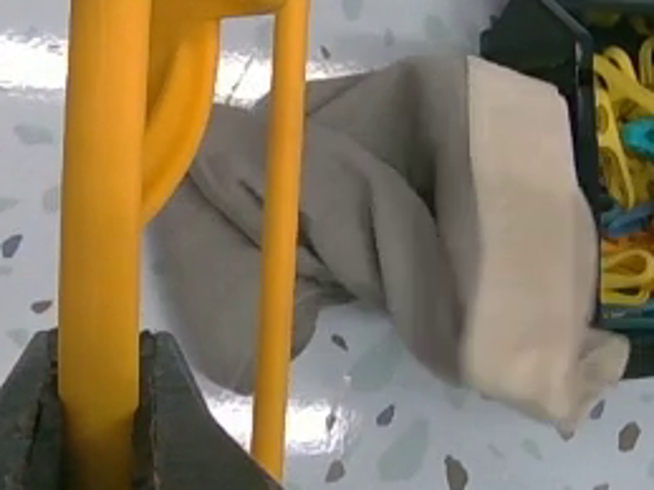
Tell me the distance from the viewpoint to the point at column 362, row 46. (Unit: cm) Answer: around 45.6 cm
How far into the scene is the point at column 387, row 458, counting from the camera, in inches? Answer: around 18.5 in
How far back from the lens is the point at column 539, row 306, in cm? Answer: around 36.8 cm
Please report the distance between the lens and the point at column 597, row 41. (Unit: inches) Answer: around 19.7 in
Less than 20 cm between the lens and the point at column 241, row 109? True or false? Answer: false
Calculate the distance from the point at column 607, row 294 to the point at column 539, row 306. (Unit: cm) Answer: around 11.8 cm
